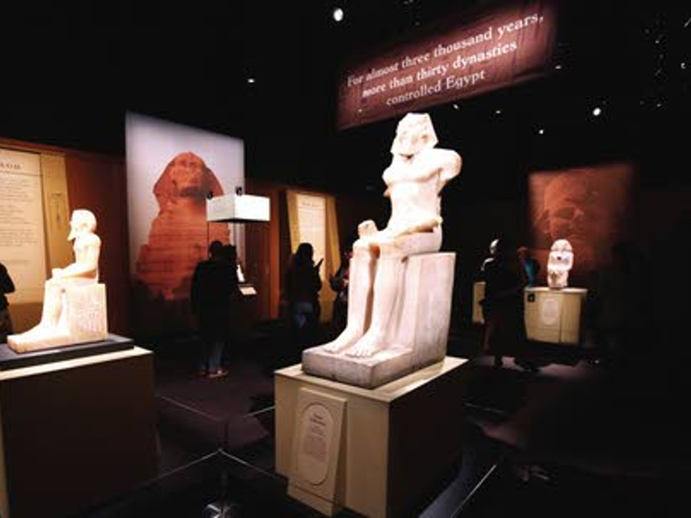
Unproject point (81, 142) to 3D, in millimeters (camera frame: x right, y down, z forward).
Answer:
(-3432, -1509, 4983)

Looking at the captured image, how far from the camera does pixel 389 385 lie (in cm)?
214

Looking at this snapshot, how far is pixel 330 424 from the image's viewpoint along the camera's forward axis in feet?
6.78

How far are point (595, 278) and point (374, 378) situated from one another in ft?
18.8

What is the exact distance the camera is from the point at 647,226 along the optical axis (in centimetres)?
594

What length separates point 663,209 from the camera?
578 cm

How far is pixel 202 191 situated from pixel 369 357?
14.9 ft

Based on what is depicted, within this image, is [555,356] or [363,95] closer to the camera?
[363,95]

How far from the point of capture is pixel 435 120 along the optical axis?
18.0 ft

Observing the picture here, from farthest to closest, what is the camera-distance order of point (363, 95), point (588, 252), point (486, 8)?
point (588, 252) > point (363, 95) > point (486, 8)

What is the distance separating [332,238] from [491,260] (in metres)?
3.91

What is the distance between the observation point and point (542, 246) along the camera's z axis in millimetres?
6988

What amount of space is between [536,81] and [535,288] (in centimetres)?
422

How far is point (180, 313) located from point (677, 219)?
6.82 m

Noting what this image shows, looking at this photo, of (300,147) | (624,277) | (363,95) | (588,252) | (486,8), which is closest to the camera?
(486,8)

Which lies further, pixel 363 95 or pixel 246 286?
pixel 246 286

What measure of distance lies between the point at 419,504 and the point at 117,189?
204 inches

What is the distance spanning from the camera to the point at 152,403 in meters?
2.50

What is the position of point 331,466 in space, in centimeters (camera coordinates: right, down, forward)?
(-8, 105, 204)

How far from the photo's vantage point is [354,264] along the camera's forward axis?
256cm

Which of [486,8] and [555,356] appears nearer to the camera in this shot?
[486,8]

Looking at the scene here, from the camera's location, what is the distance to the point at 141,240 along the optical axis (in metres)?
5.19

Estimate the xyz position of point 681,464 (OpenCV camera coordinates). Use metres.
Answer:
(2.25, 1.39, 2.91)
